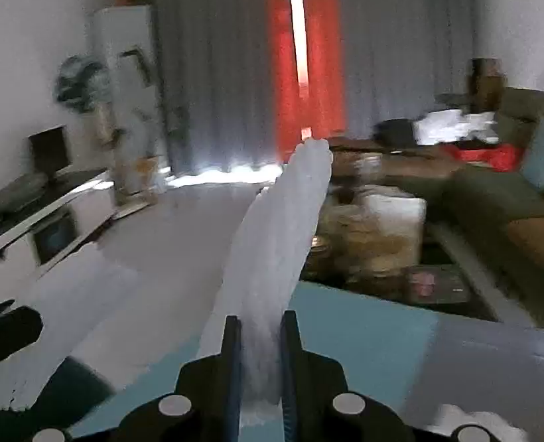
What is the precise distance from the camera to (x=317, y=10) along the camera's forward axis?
131.22 inches

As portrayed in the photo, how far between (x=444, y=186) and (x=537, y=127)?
76.0 cm

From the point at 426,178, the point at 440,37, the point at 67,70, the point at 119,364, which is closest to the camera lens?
the point at 119,364

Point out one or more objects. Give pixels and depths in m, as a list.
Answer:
- teal-covered table (386, 339): 0.372 m

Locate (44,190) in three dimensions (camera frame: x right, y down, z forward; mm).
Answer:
(-1482, -208, 2355)

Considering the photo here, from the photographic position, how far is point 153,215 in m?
3.09

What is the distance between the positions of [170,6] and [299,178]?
3911 mm

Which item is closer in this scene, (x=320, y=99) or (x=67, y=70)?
(x=67, y=70)

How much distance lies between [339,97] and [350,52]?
0.44m

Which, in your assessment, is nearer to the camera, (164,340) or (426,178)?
(164,340)

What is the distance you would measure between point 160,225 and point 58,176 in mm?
863

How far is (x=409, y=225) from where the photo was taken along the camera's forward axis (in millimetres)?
1105

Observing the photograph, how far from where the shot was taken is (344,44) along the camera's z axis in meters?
3.43

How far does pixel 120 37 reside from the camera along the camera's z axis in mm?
3024

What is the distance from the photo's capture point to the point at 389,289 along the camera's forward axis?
3.309 ft

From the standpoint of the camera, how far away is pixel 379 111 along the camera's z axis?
3626 mm

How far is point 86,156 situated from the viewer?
10.059 feet

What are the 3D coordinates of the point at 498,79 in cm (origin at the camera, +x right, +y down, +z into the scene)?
(196.0, -122.6, 297.3)
